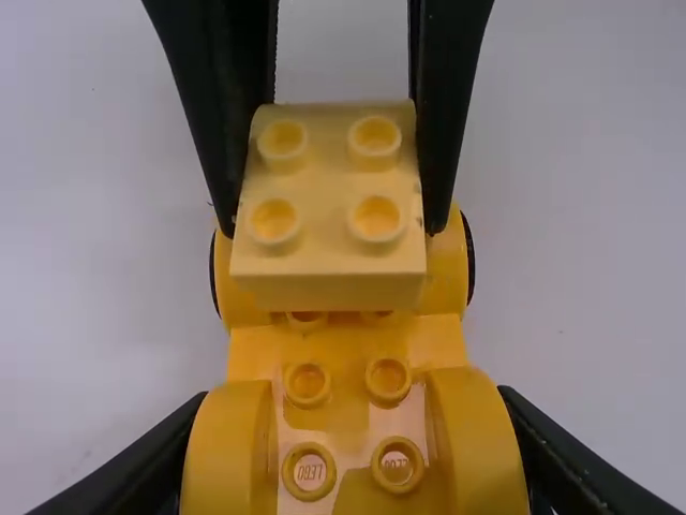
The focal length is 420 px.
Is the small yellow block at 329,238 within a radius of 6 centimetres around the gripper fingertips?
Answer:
Yes.
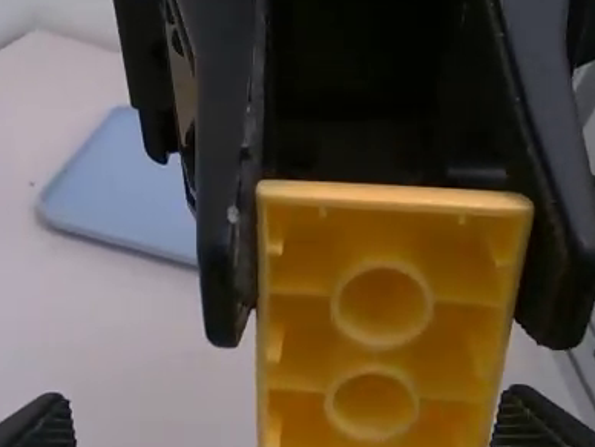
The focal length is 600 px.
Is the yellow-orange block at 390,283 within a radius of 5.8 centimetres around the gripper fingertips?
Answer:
Yes.
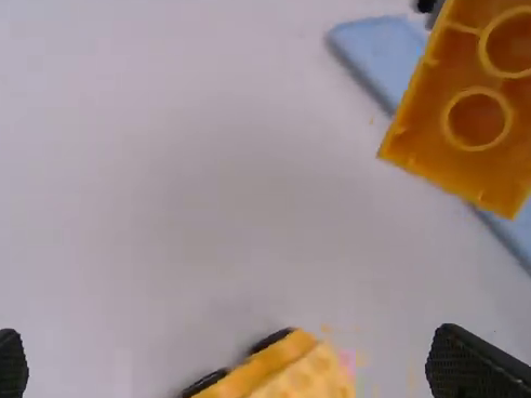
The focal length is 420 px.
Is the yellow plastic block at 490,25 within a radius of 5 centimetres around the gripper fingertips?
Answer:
No.
